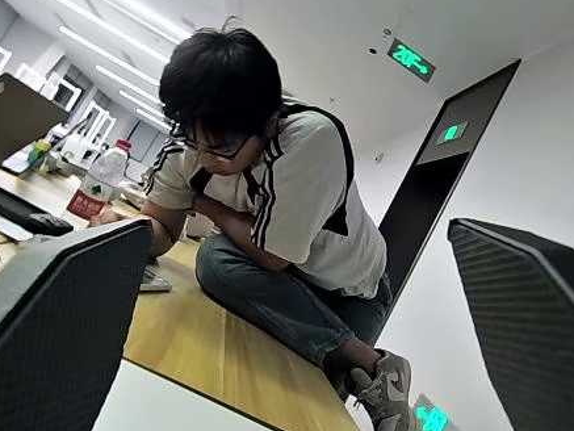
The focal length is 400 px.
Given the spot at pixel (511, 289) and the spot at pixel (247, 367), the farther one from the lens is the spot at pixel (247, 367).
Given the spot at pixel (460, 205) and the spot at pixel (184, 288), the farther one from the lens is the spot at pixel (460, 205).
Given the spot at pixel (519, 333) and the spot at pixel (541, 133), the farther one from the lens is the spot at pixel (541, 133).
